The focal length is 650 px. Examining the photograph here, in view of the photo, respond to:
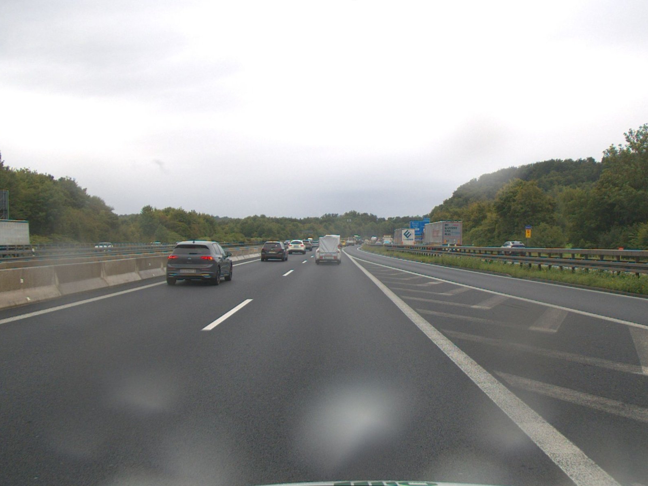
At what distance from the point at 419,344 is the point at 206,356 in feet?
10.4

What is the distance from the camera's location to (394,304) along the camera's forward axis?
52.0ft

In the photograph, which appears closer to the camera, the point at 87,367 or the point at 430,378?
the point at 430,378

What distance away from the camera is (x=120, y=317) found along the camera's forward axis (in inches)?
509

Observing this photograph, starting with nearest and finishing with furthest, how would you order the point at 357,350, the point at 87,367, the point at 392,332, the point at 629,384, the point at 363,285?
the point at 629,384, the point at 87,367, the point at 357,350, the point at 392,332, the point at 363,285

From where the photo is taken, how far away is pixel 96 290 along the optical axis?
19.5 metres

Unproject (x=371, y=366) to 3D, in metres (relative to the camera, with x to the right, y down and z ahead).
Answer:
(0.58, 1.45, 8.04)

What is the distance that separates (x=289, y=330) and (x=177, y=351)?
264cm

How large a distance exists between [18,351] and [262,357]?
3323mm

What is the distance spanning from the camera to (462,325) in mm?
11924

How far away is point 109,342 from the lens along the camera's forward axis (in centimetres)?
995

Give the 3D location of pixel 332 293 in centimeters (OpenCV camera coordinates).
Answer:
(26, 144, 1941)

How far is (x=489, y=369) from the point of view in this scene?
777 cm

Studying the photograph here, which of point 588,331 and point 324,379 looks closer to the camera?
point 324,379

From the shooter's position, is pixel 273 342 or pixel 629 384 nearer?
pixel 629 384

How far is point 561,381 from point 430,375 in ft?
4.75

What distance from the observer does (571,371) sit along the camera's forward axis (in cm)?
775

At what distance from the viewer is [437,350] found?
925cm

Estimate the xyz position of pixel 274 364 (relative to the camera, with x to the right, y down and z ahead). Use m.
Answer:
(-0.61, 1.43, 8.12)

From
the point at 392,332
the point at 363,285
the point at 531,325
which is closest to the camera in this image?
the point at 392,332

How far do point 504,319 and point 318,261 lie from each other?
31.2 meters

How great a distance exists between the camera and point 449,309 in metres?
15.0

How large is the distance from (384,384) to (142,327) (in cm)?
599
